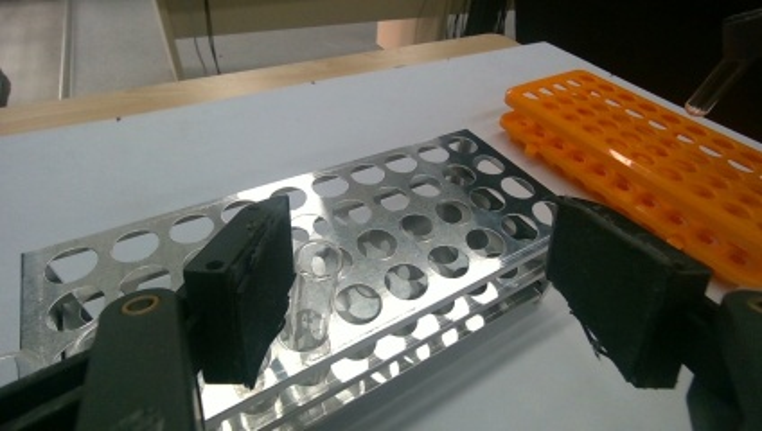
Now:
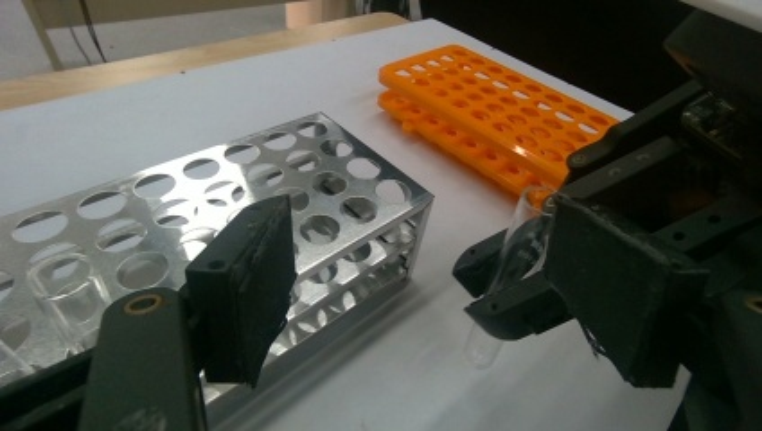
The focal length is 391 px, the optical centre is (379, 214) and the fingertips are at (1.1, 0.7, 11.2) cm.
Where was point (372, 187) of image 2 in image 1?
[529, 207]
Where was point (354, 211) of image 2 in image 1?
[512, 229]
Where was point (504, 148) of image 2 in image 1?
[643, 179]
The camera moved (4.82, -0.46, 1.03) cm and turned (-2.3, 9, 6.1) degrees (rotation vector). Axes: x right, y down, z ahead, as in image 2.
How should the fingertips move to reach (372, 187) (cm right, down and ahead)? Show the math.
Same point in image 1: (529, 207)
Lens distortion: small
With the camera's turn undone = (529, 207) rotated by (2.3, -9, -6.1) degrees = (460, 180)
Parallax in x = 460 - 372 = 88 px
Pixels from centre = 460 - 379 = 81 px
Depth = (focal length * move right - pixels from centre * move ahead) / parallax = (391 * 4.82 - 81 * 1.03) / 88 = (1884.62 - 83.43) / 88 = 1801.19 / 88 = 20.5 cm
Right of the camera = (x - centre x) * depth / focal length = (372 - 379) * 20.5 / 391 = -0.4 cm
Down from the camera = (y - centre y) * depth / focal length = (187 - 214) * 20.5 / 391 = -1.4 cm
Offset = (right, down, depth) - fingertips = (-0.4, -1.4, 20.5) - (1.1, 0.7, 11.2) = (-1.5, -2.1, 9.3) cm
Would closing now pinch that exact spot? no
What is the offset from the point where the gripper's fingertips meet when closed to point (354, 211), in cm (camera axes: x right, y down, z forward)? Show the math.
Same point in image 1: (512, 229)
Lens distortion: small
With the camera's turn undone = (512, 229) rotated by (2.3, -9, -6.1) degrees = (447, 203)
Parallax in x = 447 - 354 = 93 px
Pixels from centre = 447 - 379 = 68 px
Depth = (focal length * move right - pixels from centre * move ahead) / parallax = (391 * 4.82 - 68 * 1.03) / 93 = (1884.62 - 70.04) / 93 = 1814.58 / 93 = 19.5 cm
Right of the camera = (x - centre x) * depth / focal length = (354 - 379) * 19.5 / 391 = -1.2 cm
Down from the camera = (y - centre y) * depth / focal length = (211 - 214) * 19.5 / 391 = -0.1 cm
Offset = (right, down, depth) - fingertips = (-1.2, -0.1, 19.5) - (1.1, 0.7, 11.2) = (-2.3, -0.8, 8.3) cm
Would closing now pinch that exact spot? no
